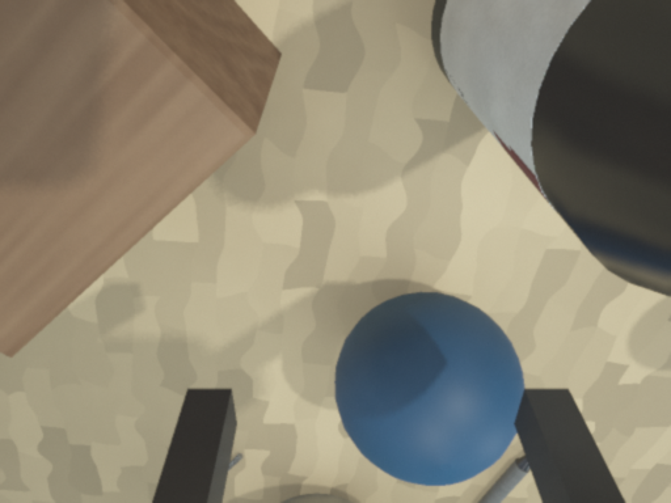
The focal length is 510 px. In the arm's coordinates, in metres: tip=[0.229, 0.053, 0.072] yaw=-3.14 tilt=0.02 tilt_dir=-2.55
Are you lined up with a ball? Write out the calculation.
Ball: pixel (429, 388)
Going straight down, the gripper lands at: (356, 224)
Error right in the picture ≈ 0.020 m
Error up in the picture ≈ -0.025 m
Picture right, in the arm's axes = (cos(yaw), sin(yaw)) = (cos(-3.14), sin(-3.14)) = (-1.000, -0.002)
Picture up, in the arm's axes = (-sin(yaw), cos(yaw)) = (0.002, -1.000)
Move = error right × picture right + error up × picture up = 0.020 × (-1.000, -0.002) + (-0.025) × (0.002, -1.000) = (-0.020, 0.025) m
Goal = tip + move = (0.229, 0.053) + (-0.020, 0.025) = (0.209, 0.078) m
Distance to move = √((-0.020)² + 0.025²) = 0.032 m
Lined up (within 0.02 m)? 0.032 ≥ 0.02, so no
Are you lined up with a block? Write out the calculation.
Block: pixel (110, 132)
Going straight down, the gripper lands at: (356, 224)
Error right in the picture ≈ -0.049 m
Error up in the picture ≈ 0.060 m
Picture right, in the arm's axes = (cos(yaw), sin(yaw)) = (cos(-3.14), sin(-3.14)) = (-1.000, -0.002)
Picture up, in the arm's axes = (-sin(yaw), cos(yaw)) = (0.002, -1.000)
Move = error right × picture right + error up × picture up = -0.049 × (-1.000, -0.002) + 0.060 × (0.002, -1.000) = (0.049, -0.060) m
Goal = tip + move = (0.229, 0.053) + (0.049, -0.060) = (0.278, -0.007) m
Distance to move = √(0.049² + (-0.060)²) = 0.077 m
Lined up (within 0.02 m)? 0.077 ≥ 0.02, so no
